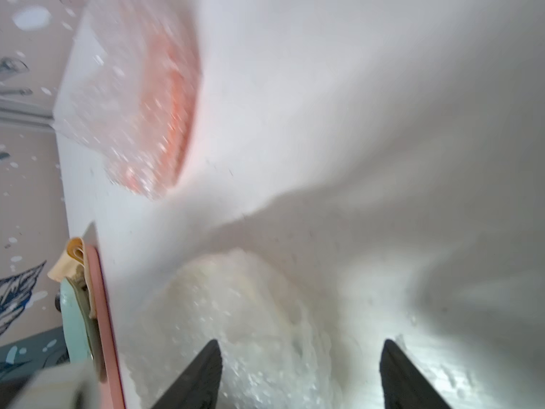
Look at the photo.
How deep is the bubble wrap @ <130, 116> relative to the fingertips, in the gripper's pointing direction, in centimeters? Roughly 14 centimeters ahead of the tips.
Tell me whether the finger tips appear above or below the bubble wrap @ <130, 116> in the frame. In the frame, the finger tips are below the bubble wrap @ <130, 116>.
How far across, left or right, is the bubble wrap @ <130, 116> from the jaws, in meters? About 0.13 meters to the left.
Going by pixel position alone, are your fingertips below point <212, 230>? Yes.
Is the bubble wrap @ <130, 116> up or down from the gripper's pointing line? The gripper should go up.
